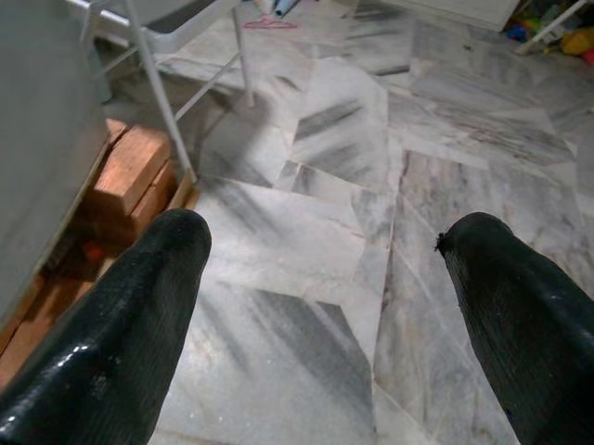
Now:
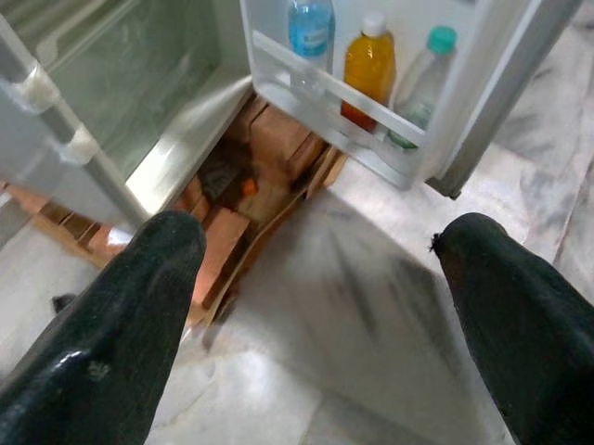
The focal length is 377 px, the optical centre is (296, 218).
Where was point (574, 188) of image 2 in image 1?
[393, 200]
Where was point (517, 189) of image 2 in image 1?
[350, 208]
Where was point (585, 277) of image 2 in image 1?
[411, 272]
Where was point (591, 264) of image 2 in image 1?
[414, 260]
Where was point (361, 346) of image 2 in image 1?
[235, 384]
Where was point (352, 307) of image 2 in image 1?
[220, 348]
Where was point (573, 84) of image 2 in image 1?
[377, 117]
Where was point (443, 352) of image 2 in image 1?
[311, 368]
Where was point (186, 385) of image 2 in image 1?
out of view
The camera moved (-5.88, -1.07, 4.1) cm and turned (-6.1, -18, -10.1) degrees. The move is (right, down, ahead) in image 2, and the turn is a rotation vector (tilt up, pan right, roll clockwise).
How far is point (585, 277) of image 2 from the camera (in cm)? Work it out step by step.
Match in image 1: (411, 272)
Lens distortion: small
With the camera's turn undone = (411, 272) rotated by (6.1, 18, 10.1) degrees = (546, 270)
Disparity in x = 546 - 585 = -39 px
Pixels from centre = 546 - 296 = 250 px
Depth = (focal length * move right - pixels from centre * move ahead) / disparity = (377 * (-5.88) - 250 * 4.1) / (-39) = (-2216.76 - 1025) / (-39) = -3241.76 / (-39) = 83.1 cm
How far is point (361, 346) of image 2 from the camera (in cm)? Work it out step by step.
Match in image 1: (235, 384)
Lens distortion: small
With the camera's turn undone = (235, 384) rotated by (6.1, 18, 10.1) degrees = (330, 334)
Disparity in x = 330 - 361 = -31 px
Pixels from centre = 330 - 296 = 34 px
Depth = (focal length * move right - pixels from centre * move ahead) / disparity = (377 * (-5.88) - 34 * 4.1) / (-31) = (-2216.76 - 139.4) / (-31) = -2356.16 / (-31) = 76.0 cm
